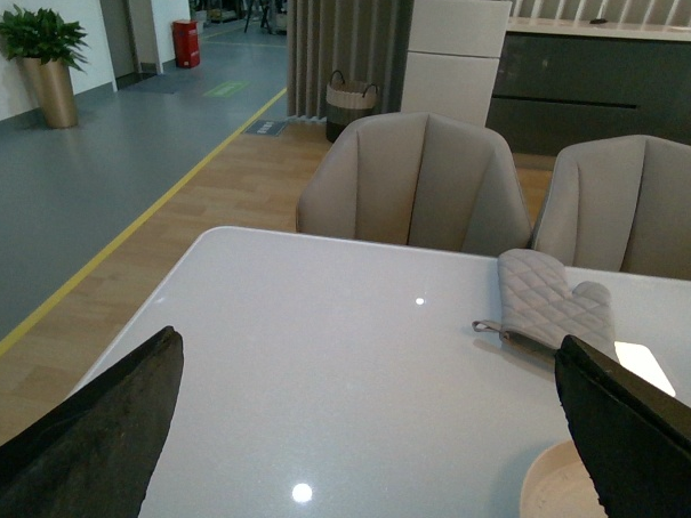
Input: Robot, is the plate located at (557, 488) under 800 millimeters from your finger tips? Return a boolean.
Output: True
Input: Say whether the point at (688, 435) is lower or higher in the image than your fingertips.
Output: Lower
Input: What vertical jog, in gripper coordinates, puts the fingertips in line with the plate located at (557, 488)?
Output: Down 335 millimeters
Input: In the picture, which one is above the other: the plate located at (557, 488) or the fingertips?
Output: The fingertips
